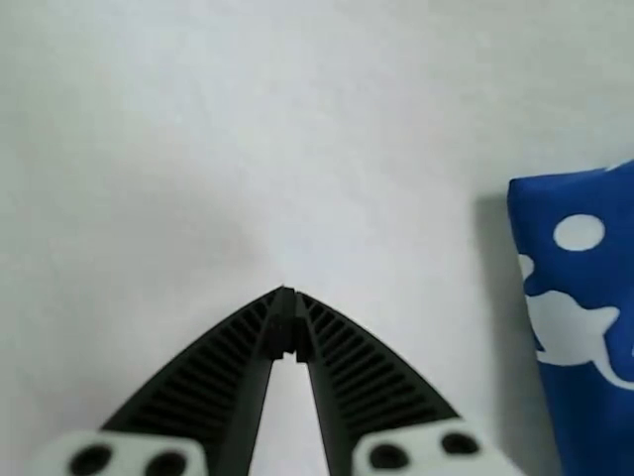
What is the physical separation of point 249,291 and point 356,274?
0.036 metres

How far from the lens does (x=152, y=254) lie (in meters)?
0.149

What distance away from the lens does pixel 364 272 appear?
0.147 meters

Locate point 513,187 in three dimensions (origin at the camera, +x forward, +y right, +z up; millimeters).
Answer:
(127, 56, 14)

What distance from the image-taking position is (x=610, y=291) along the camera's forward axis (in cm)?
11.8

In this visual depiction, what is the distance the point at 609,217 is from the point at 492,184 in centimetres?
3.3

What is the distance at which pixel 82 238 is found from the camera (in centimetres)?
14.9

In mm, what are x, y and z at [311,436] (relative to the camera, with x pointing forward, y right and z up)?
(163, -2, -72)

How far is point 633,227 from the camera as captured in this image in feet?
0.381

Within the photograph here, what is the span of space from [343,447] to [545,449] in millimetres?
118

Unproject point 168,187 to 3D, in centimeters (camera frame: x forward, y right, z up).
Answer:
(14.4, -4.7, 1.6)

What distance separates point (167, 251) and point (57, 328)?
50 millimetres

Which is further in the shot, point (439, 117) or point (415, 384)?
point (439, 117)

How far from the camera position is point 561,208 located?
0.398 feet

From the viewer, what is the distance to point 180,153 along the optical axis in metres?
0.141

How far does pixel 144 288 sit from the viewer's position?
5.98 inches

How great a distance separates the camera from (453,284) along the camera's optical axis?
0.147 meters

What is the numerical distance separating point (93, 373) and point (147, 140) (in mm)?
85

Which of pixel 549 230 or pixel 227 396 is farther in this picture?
pixel 549 230

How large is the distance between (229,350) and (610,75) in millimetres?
132
